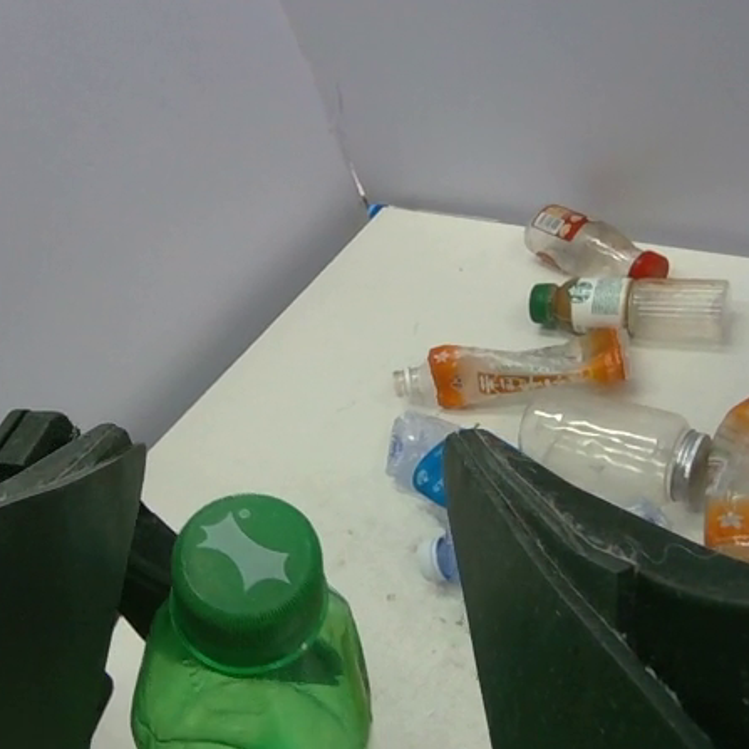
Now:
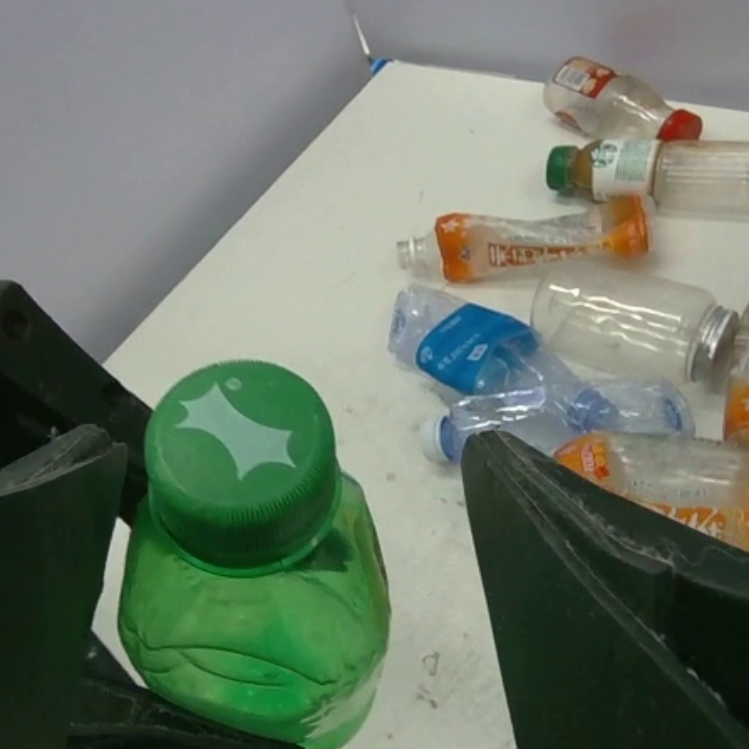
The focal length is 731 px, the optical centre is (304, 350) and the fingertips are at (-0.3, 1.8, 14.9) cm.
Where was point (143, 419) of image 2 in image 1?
[167, 538]
